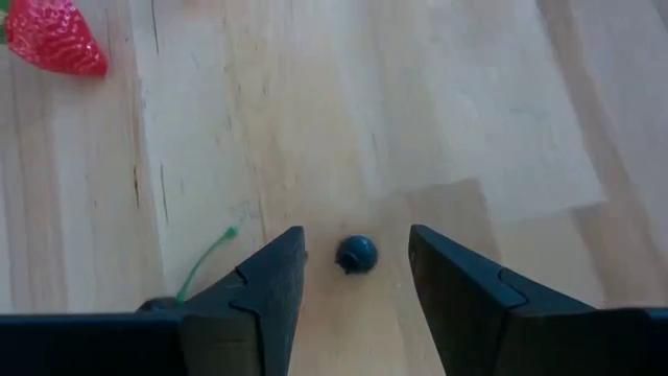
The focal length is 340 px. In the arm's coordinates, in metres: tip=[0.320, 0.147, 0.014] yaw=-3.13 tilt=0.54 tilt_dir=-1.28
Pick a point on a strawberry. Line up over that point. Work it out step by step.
Strawberry: pixel (49, 36)
Where the gripper would land: (368, 245)
Gap right in the image ≈ -0.124 m
Gap up in the image ≈ 0.083 m
Image right, in the arm's axes = (cos(yaw), sin(yaw)) = (cos(-3.13), sin(-3.13)) = (-1.000, -0.012)
Image up, in the arm's axes = (-sin(yaw), cos(yaw)) = (0.012, -1.000)
Move = gap right × image right + gap up × image up = -0.124 × (-1.000, -0.012) + 0.083 × (0.012, -1.000) = (0.125, -0.082) m
Target = tip + move = (0.320, 0.147) + (0.125, -0.082) = (0.445, 0.065) m
Length of the move = √(0.125² + (-0.082)²) = 0.149 m
Lined up already (within 0.02 m)? 0.149 ≥ 0.02, so no
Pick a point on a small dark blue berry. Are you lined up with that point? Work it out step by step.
Small dark blue berry: pixel (358, 252)
Where the gripper would land: (368, 245)
Gap right in the image ≈ -0.004 m
Gap up in the image ≈ -0.002 m
Image right, in the arm's axes = (cos(yaw), sin(yaw)) = (cos(-3.13), sin(-3.13)) = (-1.000, -0.012)
Image up, in the arm's axes = (-sin(yaw), cos(yaw)) = (0.012, -1.000)
Move = gap right × image right + gap up × image up = -0.004 × (-1.000, -0.012) + (-0.002) × (0.012, -1.000) = (0.004, 0.002) m
Target = tip + move = (0.320, 0.147) + (0.004, 0.002) = (0.324, 0.149) m
Length of the move = √(0.004² + 0.002²) = 0.004 m
Lined up (within 0.02 m)? 0.004 < 0.02, so yes
